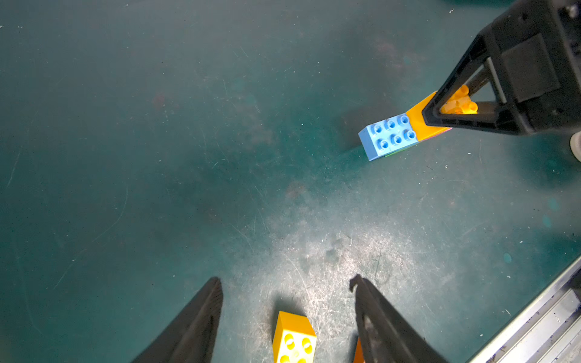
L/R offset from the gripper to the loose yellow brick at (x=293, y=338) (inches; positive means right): 0.2
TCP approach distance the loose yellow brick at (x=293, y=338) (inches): 1.4
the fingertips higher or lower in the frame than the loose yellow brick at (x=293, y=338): higher
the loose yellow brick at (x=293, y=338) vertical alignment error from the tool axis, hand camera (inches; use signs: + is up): -4.2
